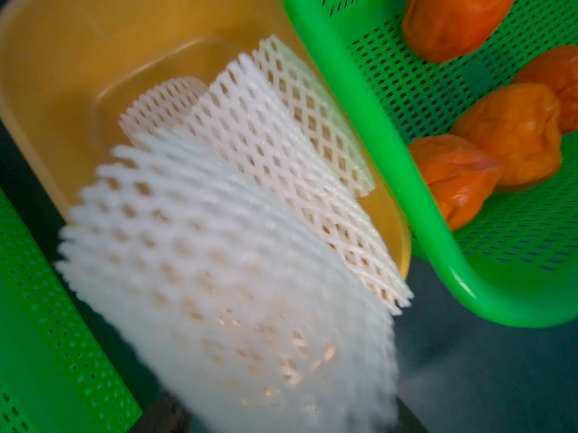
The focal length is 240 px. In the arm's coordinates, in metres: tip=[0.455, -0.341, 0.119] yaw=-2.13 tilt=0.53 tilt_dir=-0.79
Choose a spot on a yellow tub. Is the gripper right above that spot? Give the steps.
Yellow tub: at (74, 57)
Going straight down, the gripper lands at: (260, 302)
Offset right in the picture ≈ -0.117 m
Offset up in the picture ≈ 0.152 m
Picture right, in the arm's axes = (cos(yaw), sin(yaw)) = (cos(-2.13), sin(-2.13)) = (-0.531, -0.848)
Picture up, in the arm's axes = (-sin(yaw), cos(yaw)) = (0.848, -0.531)
Move = offset right × picture right + offset up × picture up = -0.117 × (-0.531, -0.848) + 0.152 × (0.848, -0.531) = (0.191, 0.019) m
Goal = tip + move = (0.455, -0.341) + (0.191, 0.019) = (0.646, -0.322) m
Distance to move = √(0.191² + 0.019²) = 0.192 m
Lined up (within 0.02 m)? 0.192 ≥ 0.02, so no
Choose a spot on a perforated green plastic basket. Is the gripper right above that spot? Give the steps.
Perforated green plastic basket: at (534, 262)
Going straight down, the gripper lands at: (260, 302)
Offset right in the picture ≈ 0.174 m
Offset up in the picture ≈ 0.032 m
Picture right, in the arm's axes = (cos(yaw), sin(yaw)) = (cos(-2.13), sin(-2.13)) = (-0.531, -0.848)
Picture up, in the arm's axes = (-sin(yaw), cos(yaw)) = (0.848, -0.531)
Move = offset right × picture right + offset up × picture up = 0.174 × (-0.531, -0.848) + 0.032 × (0.848, -0.531) = (-0.065, -0.165) m
Goal = tip + move = (0.455, -0.341) + (-0.065, -0.165) = (0.390, -0.506) m
Distance to move = √((-0.065)² + (-0.165)²) = 0.177 m
Lined up (within 0.02 m)? 0.177 ≥ 0.02, so no
